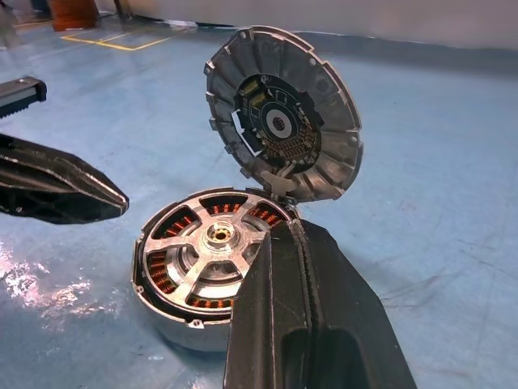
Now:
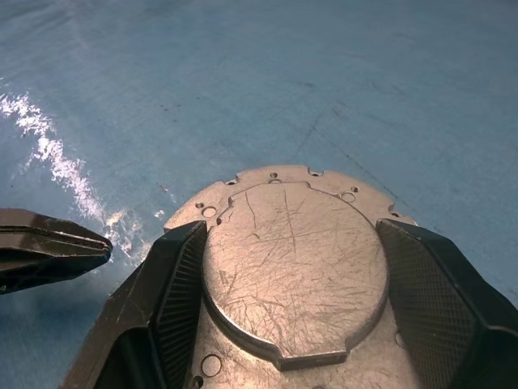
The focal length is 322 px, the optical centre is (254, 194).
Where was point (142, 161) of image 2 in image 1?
hidden
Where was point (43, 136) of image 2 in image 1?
out of view
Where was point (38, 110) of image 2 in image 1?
out of view
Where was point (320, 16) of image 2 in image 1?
hidden
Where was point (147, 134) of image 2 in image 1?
hidden
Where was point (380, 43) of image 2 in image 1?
hidden
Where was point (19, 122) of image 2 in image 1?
out of view
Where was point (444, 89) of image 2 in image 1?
hidden
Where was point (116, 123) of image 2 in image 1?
hidden
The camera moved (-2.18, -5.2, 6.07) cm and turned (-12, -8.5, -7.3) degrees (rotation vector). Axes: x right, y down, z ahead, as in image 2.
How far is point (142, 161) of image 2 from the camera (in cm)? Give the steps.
Match in image 1: hidden, so can't triangulate
Depth by eye: about 22.0 cm
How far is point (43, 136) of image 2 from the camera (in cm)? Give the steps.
Match in image 1: out of view, so can't triangulate
Depth by eye: about 24.7 cm
